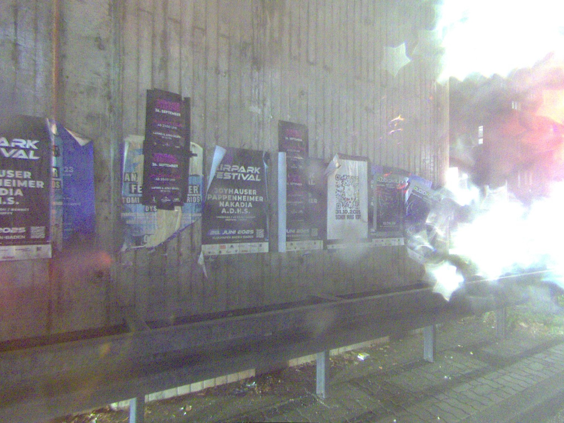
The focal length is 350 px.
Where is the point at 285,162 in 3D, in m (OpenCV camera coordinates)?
(0.03, -0.42, 3.06)

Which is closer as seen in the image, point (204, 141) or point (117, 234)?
point (117, 234)

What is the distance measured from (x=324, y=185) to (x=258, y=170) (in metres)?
0.73

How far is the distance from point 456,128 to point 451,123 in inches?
3.6

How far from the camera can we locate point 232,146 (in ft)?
9.35

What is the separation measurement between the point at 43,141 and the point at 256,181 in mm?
1523

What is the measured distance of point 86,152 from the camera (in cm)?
231

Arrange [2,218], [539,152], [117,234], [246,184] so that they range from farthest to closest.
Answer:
[539,152]
[246,184]
[117,234]
[2,218]

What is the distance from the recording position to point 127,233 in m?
2.40

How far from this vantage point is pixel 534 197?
4892 centimetres

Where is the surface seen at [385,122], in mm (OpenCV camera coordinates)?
(1140, -942, 3857)

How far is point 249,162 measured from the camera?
291cm

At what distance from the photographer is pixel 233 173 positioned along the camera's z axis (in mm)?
2855

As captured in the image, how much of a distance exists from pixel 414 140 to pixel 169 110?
9.42 ft

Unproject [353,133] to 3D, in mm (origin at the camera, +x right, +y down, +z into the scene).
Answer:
(734, -777, 3592)

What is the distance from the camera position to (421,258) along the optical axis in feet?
12.9

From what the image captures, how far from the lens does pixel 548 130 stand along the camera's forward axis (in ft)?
169

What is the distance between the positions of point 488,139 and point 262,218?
158 ft

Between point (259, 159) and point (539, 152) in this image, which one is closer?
point (259, 159)

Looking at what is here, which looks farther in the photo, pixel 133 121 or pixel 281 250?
pixel 281 250

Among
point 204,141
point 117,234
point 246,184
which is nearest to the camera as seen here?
point 117,234

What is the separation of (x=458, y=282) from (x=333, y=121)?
513 cm

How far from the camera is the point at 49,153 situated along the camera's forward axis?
2.16m
